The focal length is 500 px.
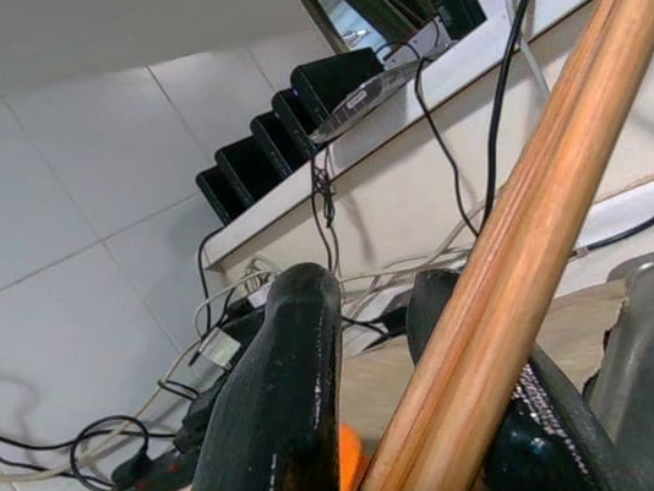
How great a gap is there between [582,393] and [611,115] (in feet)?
0.90

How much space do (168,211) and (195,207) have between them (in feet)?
0.18

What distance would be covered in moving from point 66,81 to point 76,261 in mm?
330

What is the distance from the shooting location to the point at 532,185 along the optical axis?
65 mm

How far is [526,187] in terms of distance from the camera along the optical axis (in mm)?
66

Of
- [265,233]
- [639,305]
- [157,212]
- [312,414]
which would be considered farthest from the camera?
[157,212]

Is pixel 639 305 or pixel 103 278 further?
pixel 103 278

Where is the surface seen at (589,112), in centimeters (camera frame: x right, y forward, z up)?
(3.7, 6.7, 1.9)

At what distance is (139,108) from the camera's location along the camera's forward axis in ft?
3.07

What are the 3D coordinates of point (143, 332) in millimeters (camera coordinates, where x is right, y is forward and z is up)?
(-301, 818, -143)

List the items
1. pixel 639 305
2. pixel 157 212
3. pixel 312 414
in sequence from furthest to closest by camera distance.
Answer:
pixel 157 212 > pixel 639 305 > pixel 312 414

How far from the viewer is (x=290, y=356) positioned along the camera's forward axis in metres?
0.07

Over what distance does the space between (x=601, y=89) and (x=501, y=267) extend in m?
0.03

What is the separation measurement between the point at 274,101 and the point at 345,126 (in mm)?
204

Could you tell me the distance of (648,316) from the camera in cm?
32.9

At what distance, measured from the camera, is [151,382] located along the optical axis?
2.615 feet

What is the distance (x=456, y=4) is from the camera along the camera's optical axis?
0.50 meters

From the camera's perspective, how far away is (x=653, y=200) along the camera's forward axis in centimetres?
42.8

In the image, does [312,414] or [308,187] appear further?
[308,187]

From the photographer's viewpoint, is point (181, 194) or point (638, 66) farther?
point (181, 194)

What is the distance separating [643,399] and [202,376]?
0.68 meters

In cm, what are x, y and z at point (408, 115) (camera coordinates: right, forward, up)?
(8.6, 51.2, 13.6)

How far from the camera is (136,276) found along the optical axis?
2.762ft
